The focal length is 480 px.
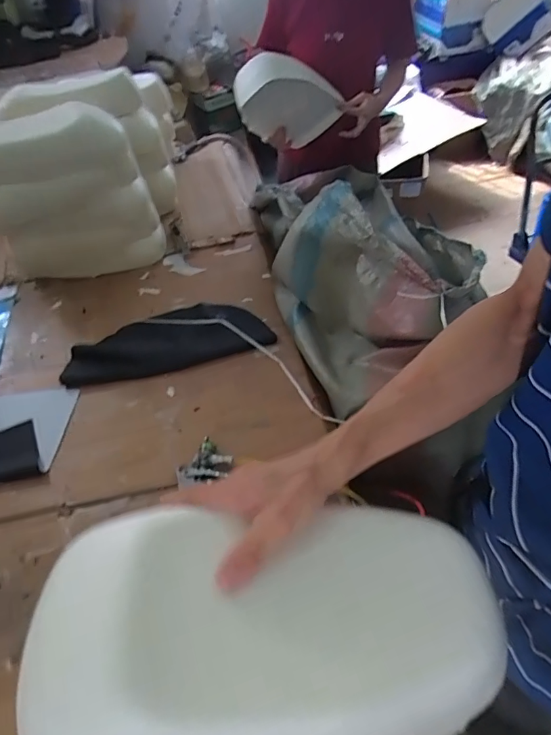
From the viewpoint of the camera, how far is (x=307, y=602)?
36.2 centimetres

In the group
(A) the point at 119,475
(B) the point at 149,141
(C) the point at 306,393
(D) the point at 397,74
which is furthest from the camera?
(D) the point at 397,74

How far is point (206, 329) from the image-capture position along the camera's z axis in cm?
109.2

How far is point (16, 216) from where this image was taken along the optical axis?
111.2 centimetres

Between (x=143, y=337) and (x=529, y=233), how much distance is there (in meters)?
1.875

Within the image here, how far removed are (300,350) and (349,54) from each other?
902 millimetres

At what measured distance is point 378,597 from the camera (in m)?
0.361

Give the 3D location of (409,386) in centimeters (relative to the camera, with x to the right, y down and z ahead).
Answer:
(12.3, 1.8, 43.9)

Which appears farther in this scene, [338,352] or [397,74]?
[397,74]

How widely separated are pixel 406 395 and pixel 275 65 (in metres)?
0.981

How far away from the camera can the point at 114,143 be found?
1.139 metres

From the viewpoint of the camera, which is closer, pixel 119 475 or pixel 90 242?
pixel 119 475

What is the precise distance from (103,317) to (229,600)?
0.943 metres

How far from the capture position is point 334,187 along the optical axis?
3.239ft

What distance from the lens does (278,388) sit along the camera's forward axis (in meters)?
0.976

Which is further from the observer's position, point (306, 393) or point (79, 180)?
point (79, 180)

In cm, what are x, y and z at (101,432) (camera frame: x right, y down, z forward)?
(-33.4, 12.5, 91.6)

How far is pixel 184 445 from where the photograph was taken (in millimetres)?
885

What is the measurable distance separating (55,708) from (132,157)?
1.155 meters

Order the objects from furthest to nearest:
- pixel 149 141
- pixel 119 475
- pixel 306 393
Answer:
pixel 149 141 → pixel 306 393 → pixel 119 475

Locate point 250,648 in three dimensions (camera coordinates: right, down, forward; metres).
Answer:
(-0.018, 0.201, 0.341)

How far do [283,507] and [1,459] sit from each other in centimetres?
71.7

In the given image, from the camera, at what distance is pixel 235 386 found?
972mm
